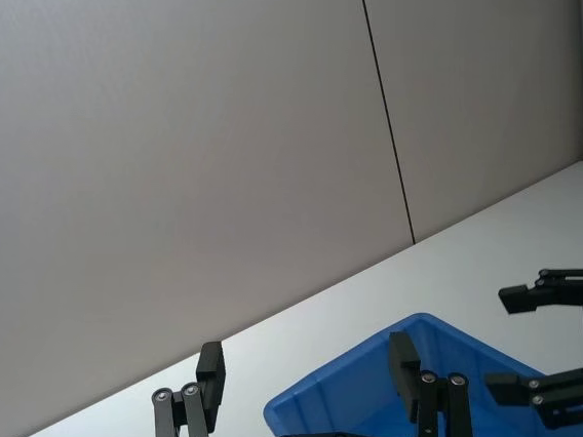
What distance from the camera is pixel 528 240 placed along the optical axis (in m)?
0.589

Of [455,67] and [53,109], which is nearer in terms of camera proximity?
[53,109]

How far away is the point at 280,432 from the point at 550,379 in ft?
0.618

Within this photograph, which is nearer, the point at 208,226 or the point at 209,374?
the point at 209,374

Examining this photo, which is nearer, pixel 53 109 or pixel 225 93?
pixel 53 109

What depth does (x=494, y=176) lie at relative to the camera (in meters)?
0.723

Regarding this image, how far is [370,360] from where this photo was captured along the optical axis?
364 millimetres

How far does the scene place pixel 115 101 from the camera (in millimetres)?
465

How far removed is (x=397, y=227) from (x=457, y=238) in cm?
9.5

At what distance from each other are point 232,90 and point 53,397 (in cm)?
44.6

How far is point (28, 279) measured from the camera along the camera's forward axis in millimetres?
461

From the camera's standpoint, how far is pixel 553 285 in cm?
26.4

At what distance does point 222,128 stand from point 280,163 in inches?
3.70

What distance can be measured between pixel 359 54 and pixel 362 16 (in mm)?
52

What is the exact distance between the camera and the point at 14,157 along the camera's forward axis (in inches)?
17.13

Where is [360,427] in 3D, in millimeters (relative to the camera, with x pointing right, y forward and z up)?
(62, 367, -189)

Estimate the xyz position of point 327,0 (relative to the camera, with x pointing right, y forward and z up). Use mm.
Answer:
(49, 544, 296)

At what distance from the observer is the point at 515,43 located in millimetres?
680

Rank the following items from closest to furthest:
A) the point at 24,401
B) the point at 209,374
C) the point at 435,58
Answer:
the point at 209,374 → the point at 24,401 → the point at 435,58

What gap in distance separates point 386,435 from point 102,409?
0.350 metres

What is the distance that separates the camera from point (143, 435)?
17.16 inches

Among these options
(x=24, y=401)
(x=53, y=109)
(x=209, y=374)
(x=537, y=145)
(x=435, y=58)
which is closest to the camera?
(x=209, y=374)

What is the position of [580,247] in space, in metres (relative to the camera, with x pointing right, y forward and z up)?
(0.380, 0.536, -0.038)
